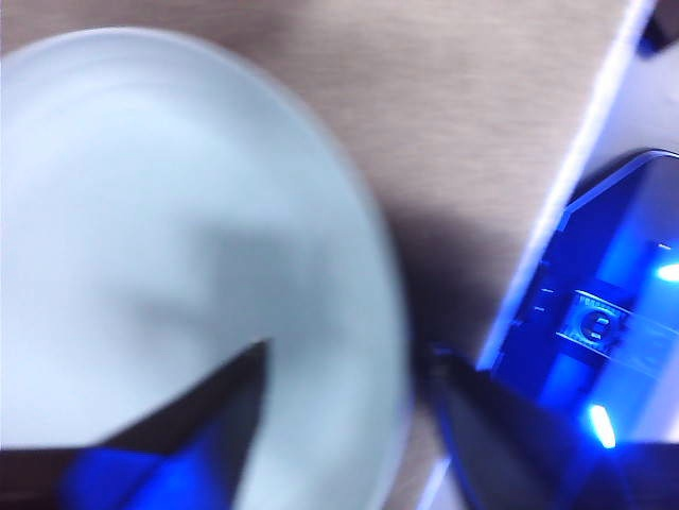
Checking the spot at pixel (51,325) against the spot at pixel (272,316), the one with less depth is the spot at pixel (272,316).
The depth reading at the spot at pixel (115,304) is 179 mm.
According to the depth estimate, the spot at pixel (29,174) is 186 mm from the camera.
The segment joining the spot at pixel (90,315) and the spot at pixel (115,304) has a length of 12 mm.
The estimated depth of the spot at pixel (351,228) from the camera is 148 mm.
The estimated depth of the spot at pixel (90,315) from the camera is 183 mm.
